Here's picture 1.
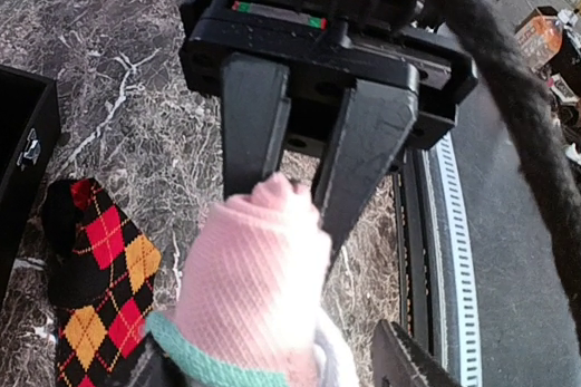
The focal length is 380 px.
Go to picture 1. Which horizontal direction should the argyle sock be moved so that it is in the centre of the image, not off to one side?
Right.
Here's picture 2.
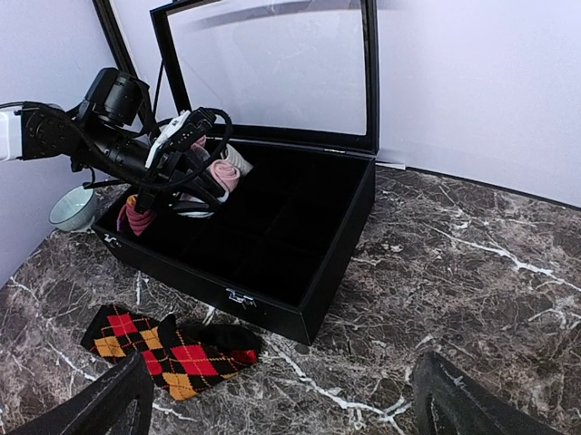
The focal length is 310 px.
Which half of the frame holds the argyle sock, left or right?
Left.
